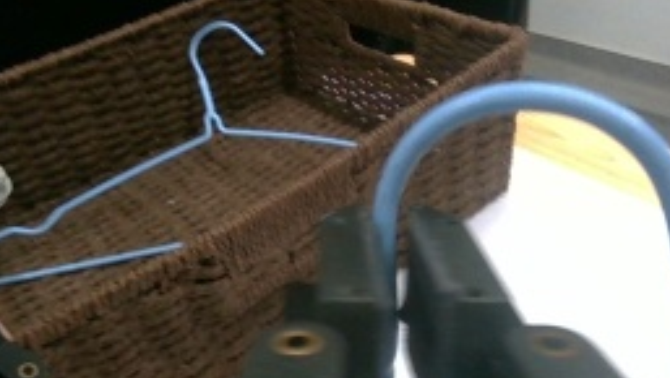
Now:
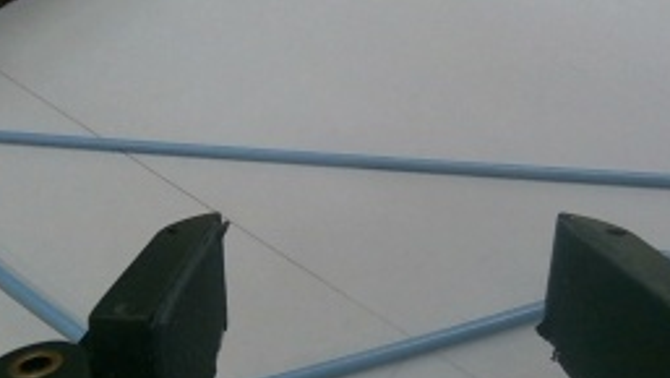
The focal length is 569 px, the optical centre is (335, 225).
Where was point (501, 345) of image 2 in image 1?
out of view
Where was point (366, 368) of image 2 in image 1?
out of view
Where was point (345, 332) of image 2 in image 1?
out of view
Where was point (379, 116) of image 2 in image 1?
out of view
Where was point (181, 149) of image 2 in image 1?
out of view
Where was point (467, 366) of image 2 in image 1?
out of view
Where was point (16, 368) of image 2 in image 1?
on the gripper
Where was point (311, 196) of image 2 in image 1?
out of view
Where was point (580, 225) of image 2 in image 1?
on the gripper
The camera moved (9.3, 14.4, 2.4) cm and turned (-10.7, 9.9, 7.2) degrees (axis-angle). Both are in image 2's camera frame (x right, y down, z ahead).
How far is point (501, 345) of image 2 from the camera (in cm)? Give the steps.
Match in image 1: out of view, so can't triangulate
Estimated depth ≈ 17.2 cm
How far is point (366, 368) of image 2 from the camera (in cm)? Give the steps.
Match in image 1: out of view, so can't triangulate
Estimated depth ≈ 17.1 cm
